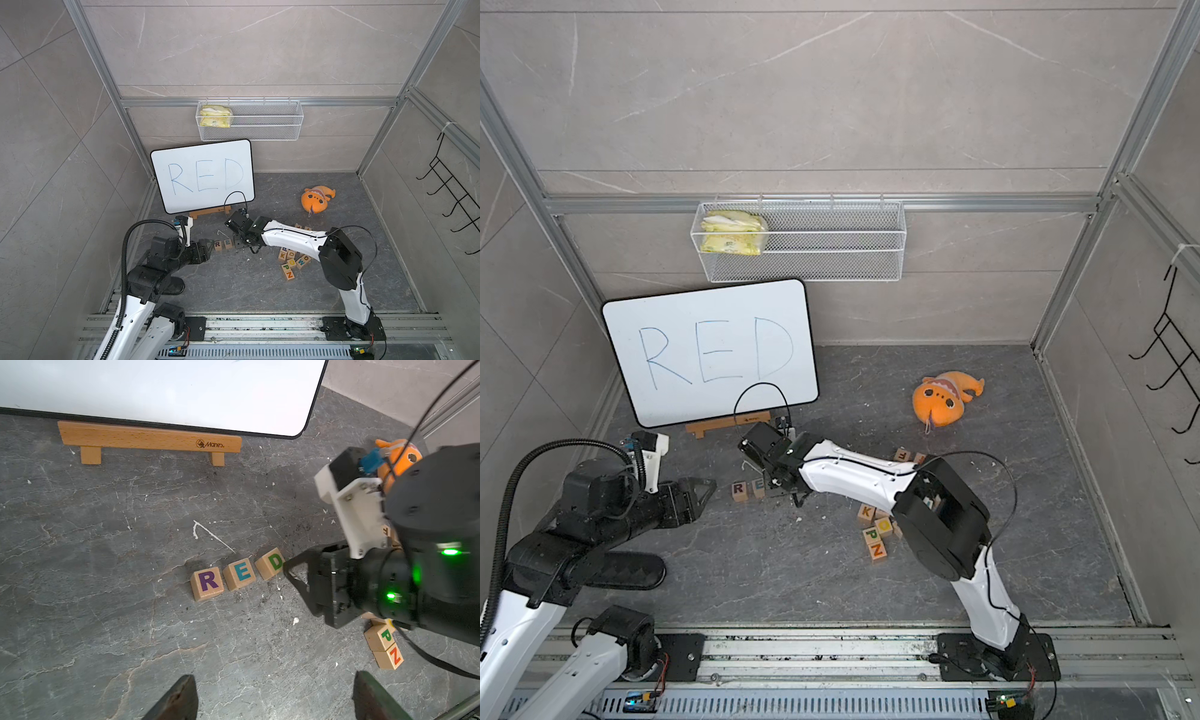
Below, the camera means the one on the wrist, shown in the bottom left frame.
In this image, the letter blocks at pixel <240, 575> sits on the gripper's left.
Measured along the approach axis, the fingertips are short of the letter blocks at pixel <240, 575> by 18.7 centimeters.
